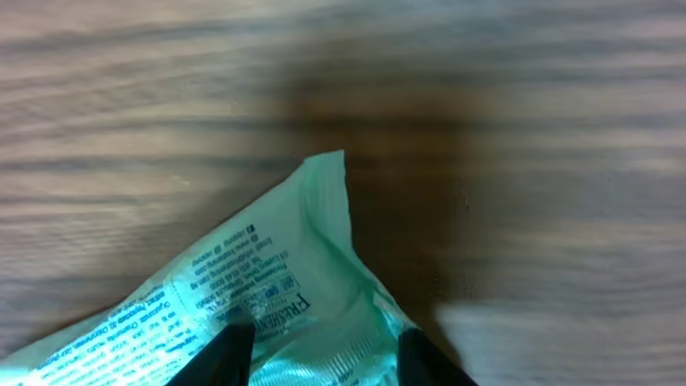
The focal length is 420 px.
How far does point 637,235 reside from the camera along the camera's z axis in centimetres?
9.7

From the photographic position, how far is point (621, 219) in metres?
0.096

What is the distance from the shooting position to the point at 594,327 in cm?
10.4

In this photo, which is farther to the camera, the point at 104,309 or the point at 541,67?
the point at 104,309

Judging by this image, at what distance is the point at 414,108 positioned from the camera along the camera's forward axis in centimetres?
9.5

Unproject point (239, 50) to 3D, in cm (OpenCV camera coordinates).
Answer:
(-2.4, -3.3, 9.6)

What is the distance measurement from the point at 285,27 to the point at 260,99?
1.7 cm

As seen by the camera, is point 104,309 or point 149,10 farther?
point 104,309

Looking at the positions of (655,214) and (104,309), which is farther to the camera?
(104,309)

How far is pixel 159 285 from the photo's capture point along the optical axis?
0.106 metres

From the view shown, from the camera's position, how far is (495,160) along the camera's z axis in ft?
0.315

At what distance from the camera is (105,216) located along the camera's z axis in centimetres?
11.1

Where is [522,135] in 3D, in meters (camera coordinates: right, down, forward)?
(0.040, -0.013, 0.094)

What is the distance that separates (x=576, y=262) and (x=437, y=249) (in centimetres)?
3.2

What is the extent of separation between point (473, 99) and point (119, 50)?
8.4 cm

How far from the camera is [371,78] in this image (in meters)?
0.094

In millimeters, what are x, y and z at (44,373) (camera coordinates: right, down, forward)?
(-86, 52, 115)

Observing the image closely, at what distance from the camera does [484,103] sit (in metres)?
0.093

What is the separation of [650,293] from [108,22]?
0.144 meters

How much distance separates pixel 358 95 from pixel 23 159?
92mm

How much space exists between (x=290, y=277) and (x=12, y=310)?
0.306 feet
